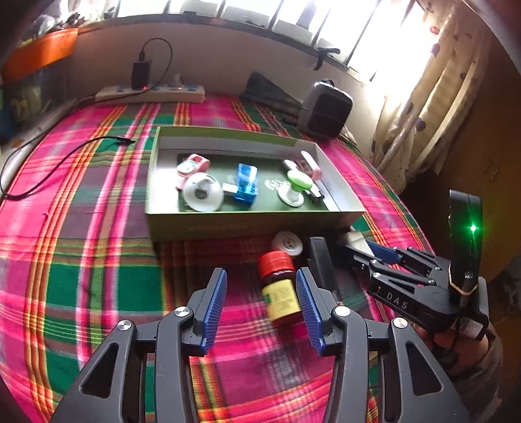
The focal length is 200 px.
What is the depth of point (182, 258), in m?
0.155
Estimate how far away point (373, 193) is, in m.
0.359
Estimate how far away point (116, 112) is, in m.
0.272
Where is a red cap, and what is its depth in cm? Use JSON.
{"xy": [274, 262], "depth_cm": 15.1}
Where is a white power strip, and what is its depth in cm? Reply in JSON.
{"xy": [187, 93], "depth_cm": 34.7}
